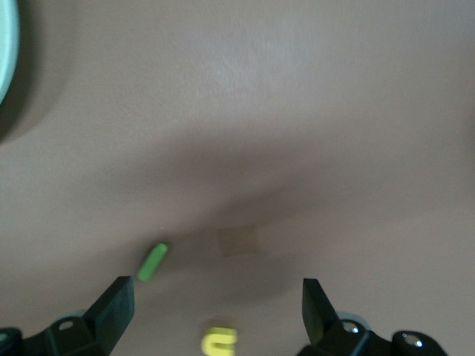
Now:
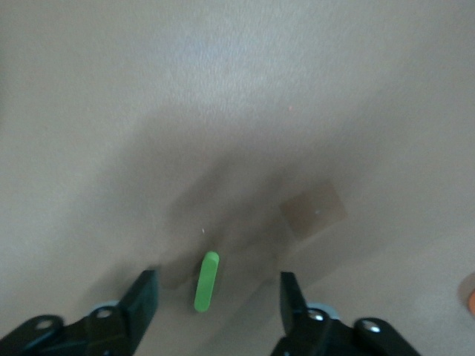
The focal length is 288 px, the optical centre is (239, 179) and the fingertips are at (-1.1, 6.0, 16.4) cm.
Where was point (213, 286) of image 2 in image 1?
[155, 266]
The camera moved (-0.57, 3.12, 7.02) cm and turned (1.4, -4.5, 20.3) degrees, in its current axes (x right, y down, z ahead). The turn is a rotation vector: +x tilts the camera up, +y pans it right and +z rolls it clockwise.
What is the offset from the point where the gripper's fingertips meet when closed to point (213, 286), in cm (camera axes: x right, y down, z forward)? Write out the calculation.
In image 1: (155, 266)
Lens distortion: small
With the camera's turn undone = (155, 266) rotated by (-1.4, 4.5, -20.3) degrees = (214, 292)
Parallax in y = 292 - 286 = 6 px, too small to triangulate
Depth ~ 15.6 cm
Right of the camera = (x - centre x) * depth / focal length = (213 - 239) * 15.6 / 288 = -1.4 cm
Down from the camera = (y - centre y) * depth / focal length = (286 - 179) * 15.6 / 288 = 5.8 cm
From the fingertips = (right, down, depth) - fingertips = (-1.4, 5.8, 15.6) - (-1.1, 6.0, 16.4) = (-0.3, -0.2, -0.8) cm
Between the fingers? yes
